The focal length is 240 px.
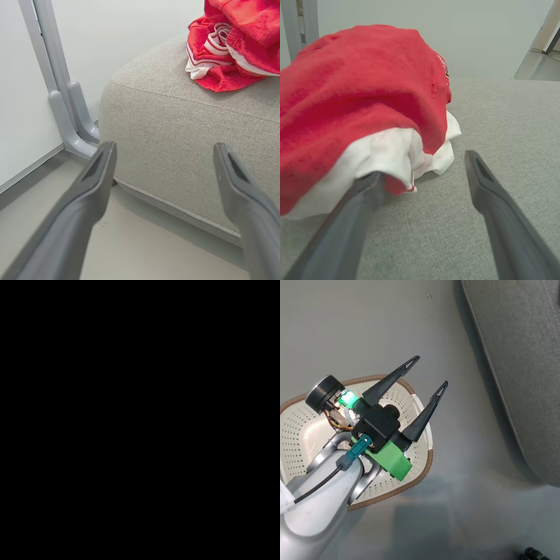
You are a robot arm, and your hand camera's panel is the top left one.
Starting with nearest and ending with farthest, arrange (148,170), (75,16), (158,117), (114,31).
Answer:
1. (158,117)
2. (148,170)
3. (75,16)
4. (114,31)

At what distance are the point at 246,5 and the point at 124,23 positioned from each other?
58.7cm

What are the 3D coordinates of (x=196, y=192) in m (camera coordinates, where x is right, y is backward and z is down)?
(0.096, -0.406, 0.088)

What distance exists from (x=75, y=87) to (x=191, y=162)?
46.0cm

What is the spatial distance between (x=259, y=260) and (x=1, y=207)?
28.14 inches

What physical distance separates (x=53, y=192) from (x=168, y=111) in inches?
17.50

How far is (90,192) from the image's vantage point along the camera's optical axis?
0.248ft

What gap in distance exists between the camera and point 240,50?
298 millimetres

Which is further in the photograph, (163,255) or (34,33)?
(34,33)

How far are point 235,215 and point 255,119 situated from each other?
0.272 m

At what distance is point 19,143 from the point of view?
62.0 cm

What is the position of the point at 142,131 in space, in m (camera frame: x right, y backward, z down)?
(0.005, -0.416, -0.015)

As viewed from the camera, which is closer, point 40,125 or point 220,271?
point 220,271

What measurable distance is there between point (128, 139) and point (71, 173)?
0.351 m

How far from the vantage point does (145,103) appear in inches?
16.04

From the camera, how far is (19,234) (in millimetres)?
576

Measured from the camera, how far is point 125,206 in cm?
62.0

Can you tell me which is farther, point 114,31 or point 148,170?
point 114,31

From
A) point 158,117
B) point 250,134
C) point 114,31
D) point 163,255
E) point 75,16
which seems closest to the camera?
point 250,134

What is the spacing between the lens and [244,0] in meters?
0.292

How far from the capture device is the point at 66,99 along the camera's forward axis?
0.699 m

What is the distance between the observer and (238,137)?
0.327 metres

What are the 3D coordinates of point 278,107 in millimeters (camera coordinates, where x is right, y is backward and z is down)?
(187, -313, -44)
